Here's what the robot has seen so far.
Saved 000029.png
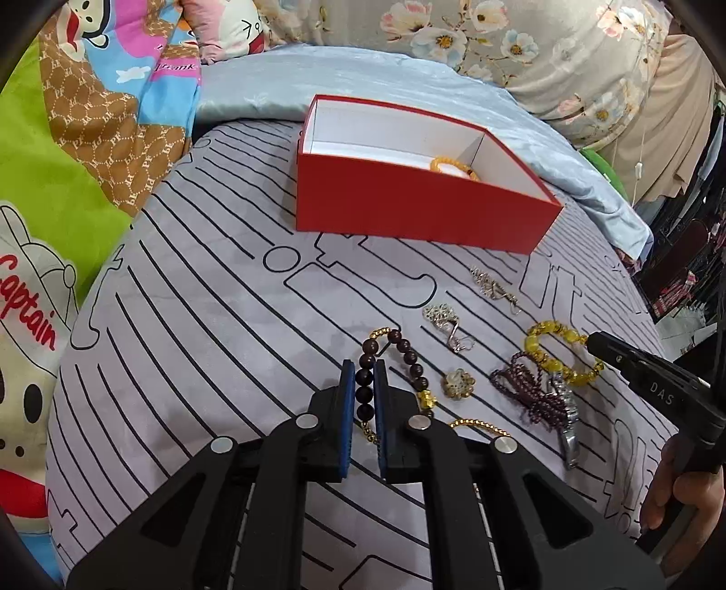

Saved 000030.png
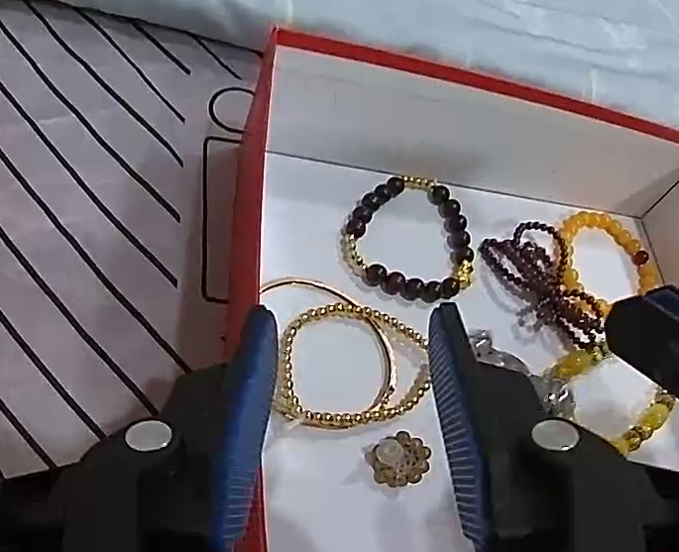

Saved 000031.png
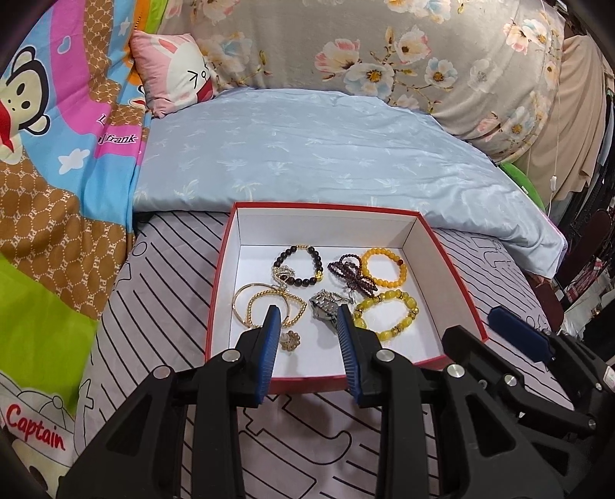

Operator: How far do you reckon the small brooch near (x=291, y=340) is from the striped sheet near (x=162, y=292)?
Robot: approximately 151 mm
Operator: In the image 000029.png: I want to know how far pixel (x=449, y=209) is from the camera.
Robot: approximately 201 mm
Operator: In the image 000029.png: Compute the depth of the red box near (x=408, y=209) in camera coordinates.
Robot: approximately 199 mm
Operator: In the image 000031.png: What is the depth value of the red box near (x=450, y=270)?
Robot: approximately 220 mm
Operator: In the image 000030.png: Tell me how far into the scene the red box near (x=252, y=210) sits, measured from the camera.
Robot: approximately 164 mm
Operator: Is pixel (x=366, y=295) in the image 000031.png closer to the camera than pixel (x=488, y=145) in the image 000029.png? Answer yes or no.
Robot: yes
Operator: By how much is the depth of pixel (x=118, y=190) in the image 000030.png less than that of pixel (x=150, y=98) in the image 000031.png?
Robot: 291 mm
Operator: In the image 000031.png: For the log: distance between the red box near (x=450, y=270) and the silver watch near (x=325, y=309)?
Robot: approximately 141 mm
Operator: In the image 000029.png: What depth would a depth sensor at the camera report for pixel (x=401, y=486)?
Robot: approximately 118 mm
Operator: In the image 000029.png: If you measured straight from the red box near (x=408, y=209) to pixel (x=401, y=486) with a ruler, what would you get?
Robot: approximately 181 mm
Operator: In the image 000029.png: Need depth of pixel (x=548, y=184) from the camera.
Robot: approximately 414 mm
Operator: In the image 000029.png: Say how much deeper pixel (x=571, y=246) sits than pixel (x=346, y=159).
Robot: approximately 128 mm
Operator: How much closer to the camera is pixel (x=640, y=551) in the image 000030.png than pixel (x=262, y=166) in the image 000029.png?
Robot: 192 mm
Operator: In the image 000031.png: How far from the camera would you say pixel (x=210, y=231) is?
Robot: approximately 296 mm
